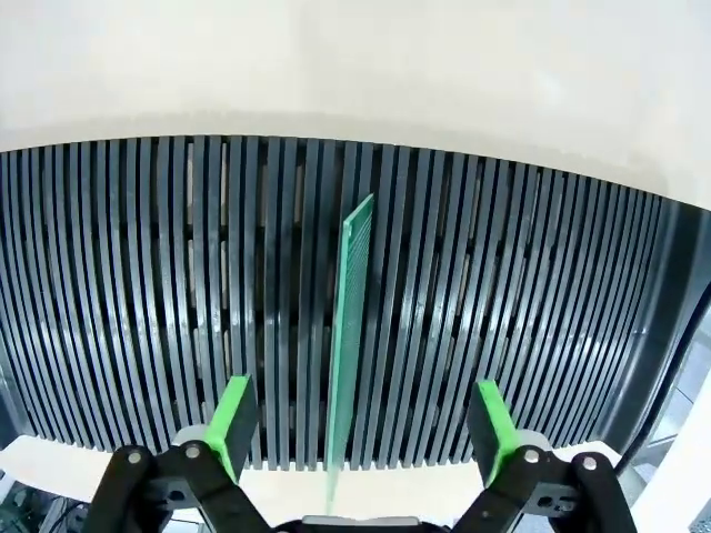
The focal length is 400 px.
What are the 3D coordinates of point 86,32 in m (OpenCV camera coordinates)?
(-0.138, -0.126, 0.141)

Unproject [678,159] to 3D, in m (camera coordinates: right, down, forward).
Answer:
(0.224, -0.082, 0.201)

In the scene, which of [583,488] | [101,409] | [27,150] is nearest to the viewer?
[583,488]

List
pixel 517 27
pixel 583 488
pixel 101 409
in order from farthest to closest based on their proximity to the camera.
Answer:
pixel 101 409 → pixel 517 27 → pixel 583 488

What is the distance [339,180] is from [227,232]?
0.06 meters

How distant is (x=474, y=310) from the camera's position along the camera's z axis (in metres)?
0.19

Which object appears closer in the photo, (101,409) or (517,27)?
(517,27)

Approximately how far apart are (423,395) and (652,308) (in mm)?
160

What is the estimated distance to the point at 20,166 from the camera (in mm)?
141

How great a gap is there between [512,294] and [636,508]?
17.16 inches

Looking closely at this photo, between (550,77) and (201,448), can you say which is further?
(550,77)

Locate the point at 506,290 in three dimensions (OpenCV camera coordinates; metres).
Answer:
(0.077, 0.006, 0.192)

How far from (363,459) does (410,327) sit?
0.09m

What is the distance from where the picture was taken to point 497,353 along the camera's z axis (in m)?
0.20

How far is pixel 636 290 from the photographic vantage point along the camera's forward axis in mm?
200

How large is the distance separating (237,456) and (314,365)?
0.282 ft

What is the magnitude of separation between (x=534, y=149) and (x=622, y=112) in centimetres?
7.3

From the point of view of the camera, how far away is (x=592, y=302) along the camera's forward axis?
0.20m

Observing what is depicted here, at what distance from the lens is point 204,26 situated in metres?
0.15

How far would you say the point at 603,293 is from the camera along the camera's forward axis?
0.647ft

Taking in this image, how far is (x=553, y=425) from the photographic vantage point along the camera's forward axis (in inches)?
8.95

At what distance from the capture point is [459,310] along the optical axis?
19.4 cm
